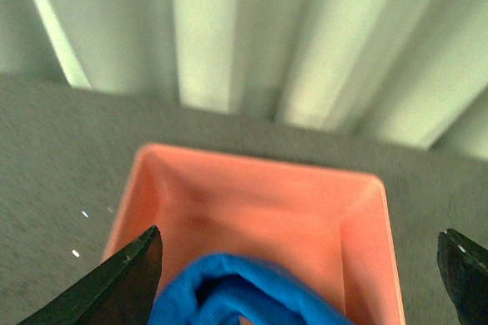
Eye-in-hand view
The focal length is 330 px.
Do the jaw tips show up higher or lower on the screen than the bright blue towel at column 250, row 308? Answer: higher
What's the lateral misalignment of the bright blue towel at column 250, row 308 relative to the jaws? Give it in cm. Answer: left by 2.2
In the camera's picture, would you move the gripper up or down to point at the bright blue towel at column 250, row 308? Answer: down
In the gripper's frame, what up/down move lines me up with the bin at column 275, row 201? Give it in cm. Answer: down by 16.8
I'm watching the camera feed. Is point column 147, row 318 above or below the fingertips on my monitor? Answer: below
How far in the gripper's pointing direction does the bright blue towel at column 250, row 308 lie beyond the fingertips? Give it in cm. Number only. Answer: 9.6
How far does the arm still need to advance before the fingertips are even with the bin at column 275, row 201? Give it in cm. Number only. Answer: 24.5
